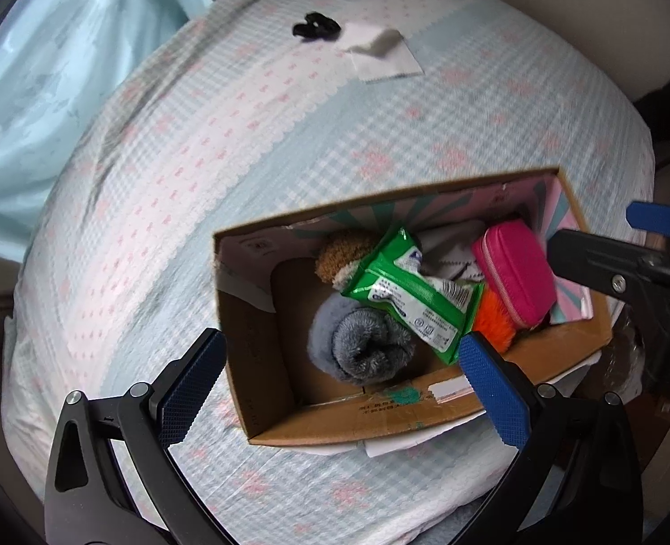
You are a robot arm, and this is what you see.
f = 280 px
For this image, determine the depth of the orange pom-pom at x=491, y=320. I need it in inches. 8.0 inches
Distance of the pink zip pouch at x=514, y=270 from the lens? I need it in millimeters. 200 millimeters
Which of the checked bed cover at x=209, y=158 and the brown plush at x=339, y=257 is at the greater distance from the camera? The checked bed cover
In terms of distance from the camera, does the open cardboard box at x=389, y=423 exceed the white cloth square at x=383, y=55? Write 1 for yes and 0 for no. 0
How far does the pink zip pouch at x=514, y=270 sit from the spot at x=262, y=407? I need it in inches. 9.5 inches
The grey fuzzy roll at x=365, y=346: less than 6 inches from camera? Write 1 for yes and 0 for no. 0
